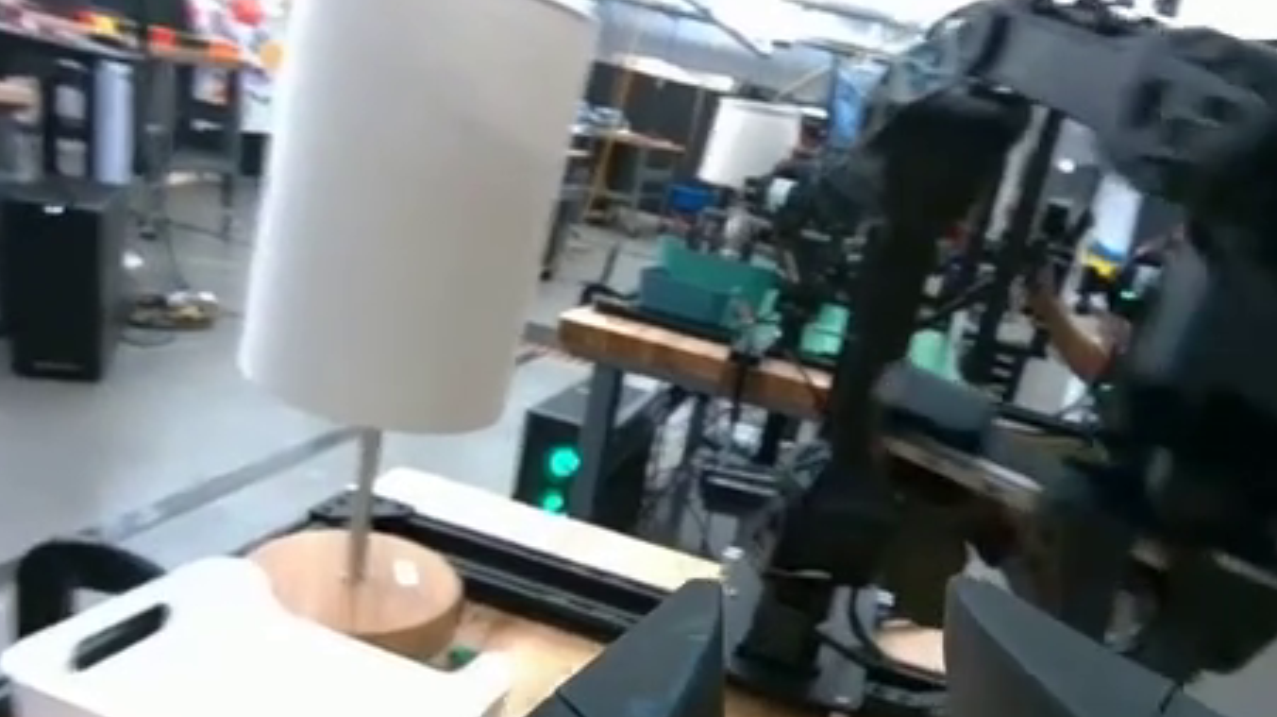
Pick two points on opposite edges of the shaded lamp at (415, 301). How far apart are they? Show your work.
Actual size ≈ 14.8 cm
Opposite edges: (253, 263), (520, 326)
Apparent size = √((520 - 253)² + (326 - 263)²) = 274 px
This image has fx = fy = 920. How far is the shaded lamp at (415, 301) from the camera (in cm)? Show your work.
Depth = focal length · actual size / apparent size = 920 · 14.8 / 274 = 49.7 cm
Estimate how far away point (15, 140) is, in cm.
347.0
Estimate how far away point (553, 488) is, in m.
2.21
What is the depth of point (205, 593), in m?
0.50
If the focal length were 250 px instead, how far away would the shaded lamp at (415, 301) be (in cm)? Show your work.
Depth = focal length · actual size / apparent size = 250 · 14.8 / 274 = 13.5 cm
